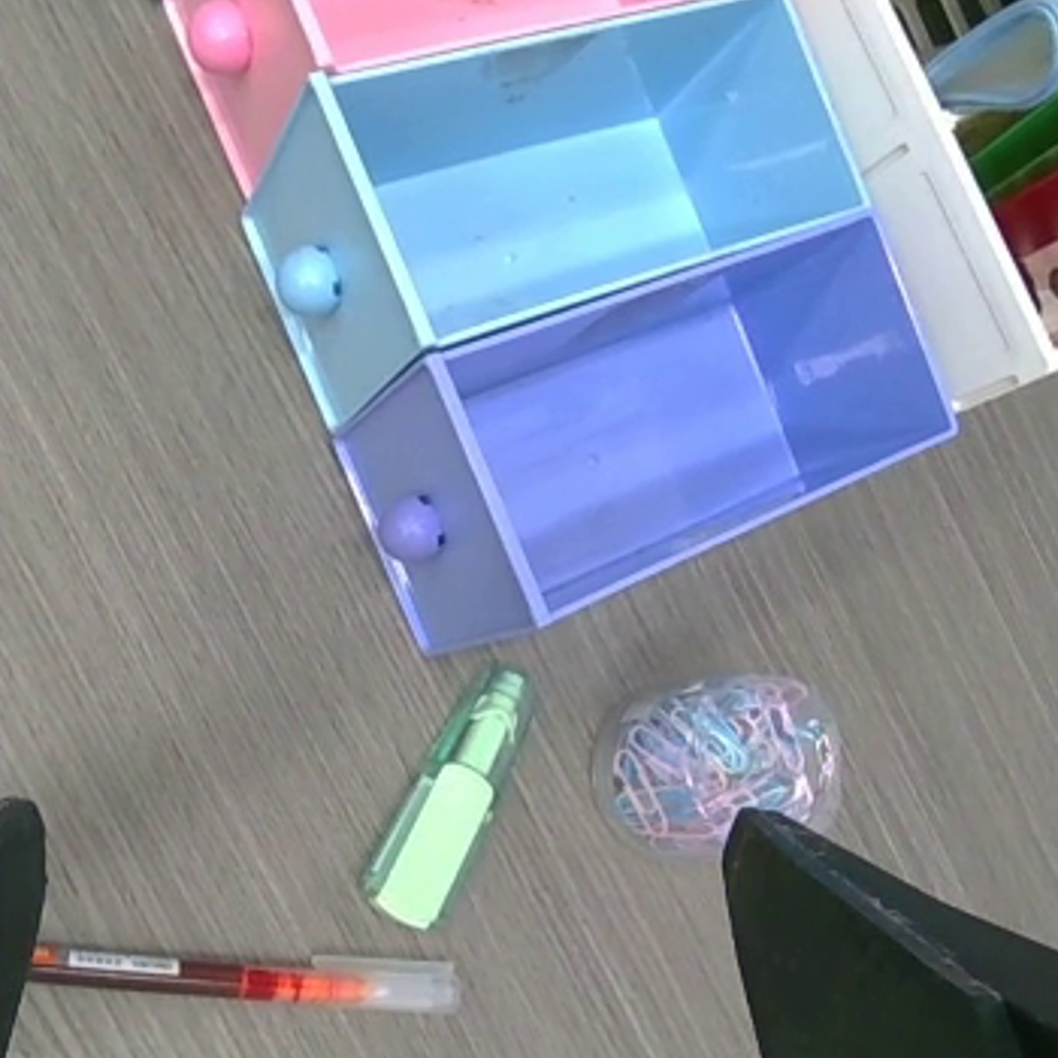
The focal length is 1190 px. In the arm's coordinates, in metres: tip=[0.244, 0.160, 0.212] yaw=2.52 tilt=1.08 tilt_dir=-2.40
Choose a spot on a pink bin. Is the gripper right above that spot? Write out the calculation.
Pink bin: pixel (258, 25)
Going straight down, the gripper lands at: (136, 859)
Offset right in the image ~ 0.012 m
Offset up in the image ~ 0.219 m
Image right, in the arm's axes = (cos(yaw), sin(yaw)) = (cos(2.52), sin(2.52)) = (-0.813, 0.582)
Image up, in the arm's axes = (-sin(yaw), cos(yaw)) = (-0.582, -0.813)
Move = offset right * image right + offset up * image up = 0.012 * (-0.813, 0.582) + 0.219 * (-0.582, -0.813) = (-0.137, -0.171) m
Goal = tip + move = (0.244, 0.160) + (-0.137, -0.171) = (0.107, -0.011) m
Distance to move = sqrt((-0.137)**2 + (-0.171)**2) = 0.219 m
Lined up (within 0.02 m)? 0.219 >= 0.02, so no
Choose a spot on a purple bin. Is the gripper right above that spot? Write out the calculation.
Purple bin: pixel (581, 448)
Going straight down, the gripper lands at: (136, 859)
Offset right in the image ~ 0.138 m
Offset up in the image ~ 0.137 m
Image right, in the arm's axes = (cos(yaw), sin(yaw)) = (cos(2.52), sin(2.52)) = (-0.813, 0.582)
Image up, in the arm's axes = (-sin(yaw), cos(yaw)) = (-0.582, -0.813)
Move = offset right * image right + offset up * image up = 0.138 * (-0.813, 0.582) + 0.137 * (-0.582, -0.813) = (-0.192, -0.031) m
Goal = tip + move = (0.244, 0.160) + (-0.192, -0.031) = (0.052, 0.129) m
Distance to move = sqrt((-0.192)**2 + (-0.031)**2) = 0.194 m
Lined up (within 0.02 m)? 0.194 >= 0.02, so no
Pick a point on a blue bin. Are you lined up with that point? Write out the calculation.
Blue bin: pixel (451, 197)
Going straight down, the gripper lands at: (136, 859)
Offset right in the image ~ 0.089 m
Offset up in the image ~ 0.215 m
Image right, in the arm's axes = (cos(yaw), sin(yaw)) = (cos(2.52), sin(2.52)) = (-0.813, 0.582)
Image up, in the arm's axes = (-sin(yaw), cos(yaw)) = (-0.582, -0.813)
Move = offset right * image right + offset up * image up = 0.089 * (-0.813, 0.582) + 0.215 * (-0.582, -0.813) = (-0.197, -0.123) m
Goal = tip + move = (0.244, 0.160) + (-0.197, -0.123) = (0.047, 0.037) m
Distance to move = sqrt((-0.197)**2 + (-0.123)**2) = 0.232 m
Lined up (within 0.02 m)? 0.232 >= 0.02, so no
